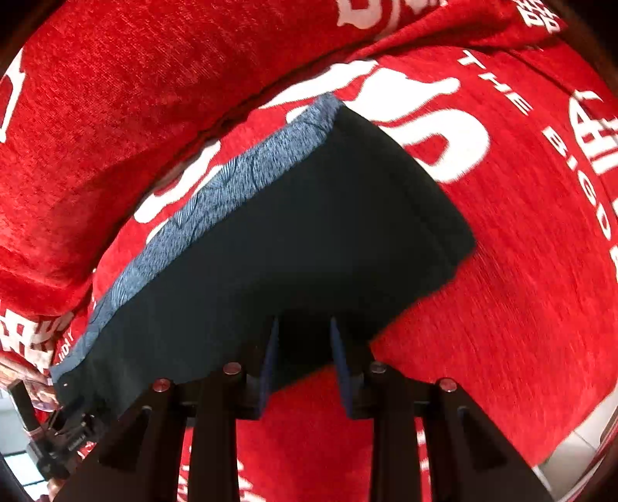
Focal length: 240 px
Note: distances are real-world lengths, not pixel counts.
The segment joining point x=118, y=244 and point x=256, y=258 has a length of 26 cm.
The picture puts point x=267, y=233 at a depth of 17 cm.
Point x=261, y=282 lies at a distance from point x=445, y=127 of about 19 cm.
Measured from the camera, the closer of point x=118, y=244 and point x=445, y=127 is point x=445, y=127.
